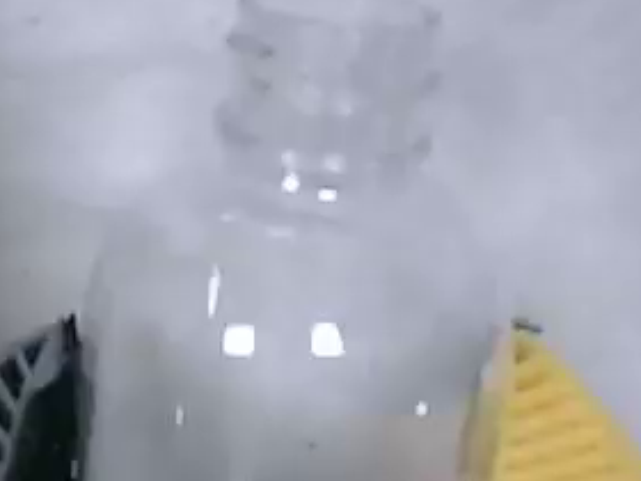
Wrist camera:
What's the camera depth reading for the point at (81, 35)?
126 mm
How far apart, point to point, are the point at (607, 161) and the point at (470, 241)?
19 mm
Kindly provide the distance between the point at (575, 292) and the point at (516, 239).
11 mm
